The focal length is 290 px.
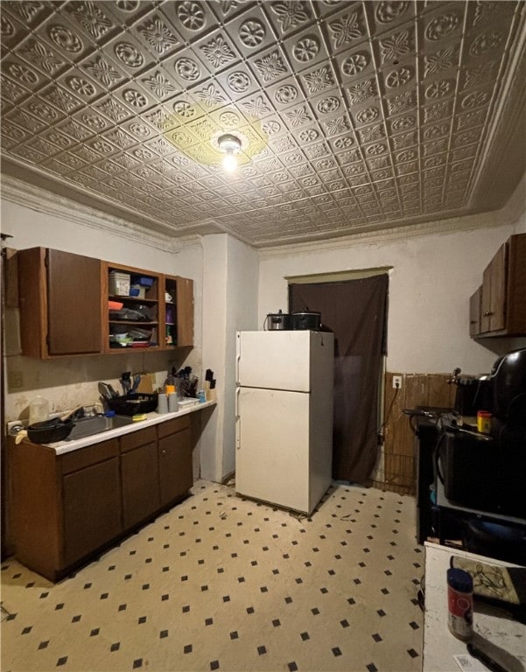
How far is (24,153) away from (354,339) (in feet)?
9.74

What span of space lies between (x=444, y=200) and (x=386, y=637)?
2897 millimetres

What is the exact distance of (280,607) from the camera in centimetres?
166

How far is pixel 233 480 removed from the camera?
3.16 metres

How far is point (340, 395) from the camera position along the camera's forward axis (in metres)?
3.15

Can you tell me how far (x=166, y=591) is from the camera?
1.76 m

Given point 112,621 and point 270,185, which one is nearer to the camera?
point 112,621

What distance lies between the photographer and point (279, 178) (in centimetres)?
205

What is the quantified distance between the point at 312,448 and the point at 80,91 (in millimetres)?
2680

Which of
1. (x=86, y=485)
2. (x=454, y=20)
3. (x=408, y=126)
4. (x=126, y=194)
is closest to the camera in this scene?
(x=454, y=20)

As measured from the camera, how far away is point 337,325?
10.4 feet

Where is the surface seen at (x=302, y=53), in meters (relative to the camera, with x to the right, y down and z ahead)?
(0.15, -1.08, 1.13)

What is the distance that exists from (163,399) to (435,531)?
223 cm

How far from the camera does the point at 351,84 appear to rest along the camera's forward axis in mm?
1271

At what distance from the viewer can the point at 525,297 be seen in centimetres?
147

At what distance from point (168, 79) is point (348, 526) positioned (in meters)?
3.08

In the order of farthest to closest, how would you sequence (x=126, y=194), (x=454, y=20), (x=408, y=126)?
1. (x=126, y=194)
2. (x=408, y=126)
3. (x=454, y=20)

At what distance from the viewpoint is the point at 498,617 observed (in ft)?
2.83

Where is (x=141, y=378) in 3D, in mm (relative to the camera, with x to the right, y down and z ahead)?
(-1194, 417, 2895)

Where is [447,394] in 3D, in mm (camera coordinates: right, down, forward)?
(1729, 545, 2760)

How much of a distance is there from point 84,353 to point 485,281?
293 cm

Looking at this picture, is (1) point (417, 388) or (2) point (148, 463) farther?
(1) point (417, 388)

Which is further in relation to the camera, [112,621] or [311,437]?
[311,437]
